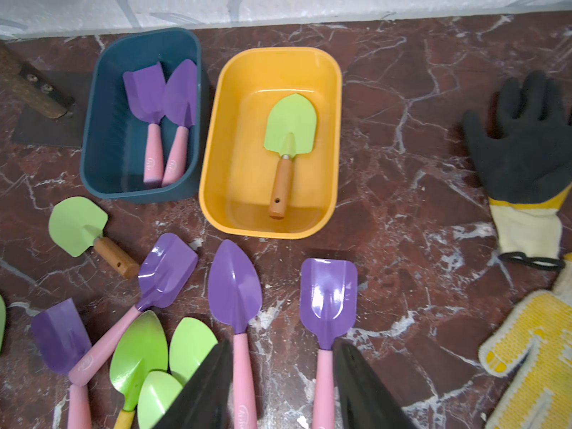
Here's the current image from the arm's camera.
1. If a horizontal line sweeps down the photo from its top edge, which would it touch first, the yellow glove located at (553, 404) or the purple shovel located at (327, 276)?
the purple shovel
2. Which way could the purple shovel located at (327, 276) slide in the image and risk hitting the yellow glove located at (553, 404), left or right?
right
3. If the robot pushed the yellow glove located at (553, 404) sideways toward the purple shovel located at (327, 276), would it push to the right or left, as seen by the camera?
left
4. After applying np.flipud to the image, which would appear lower, the purple shovel located at (327, 276) or the yellow glove located at (553, 404)?
the purple shovel
5. Moving the blue box located at (115, 136) away from the photo's centre by pushing: which side is the pusher on, right or left?
right
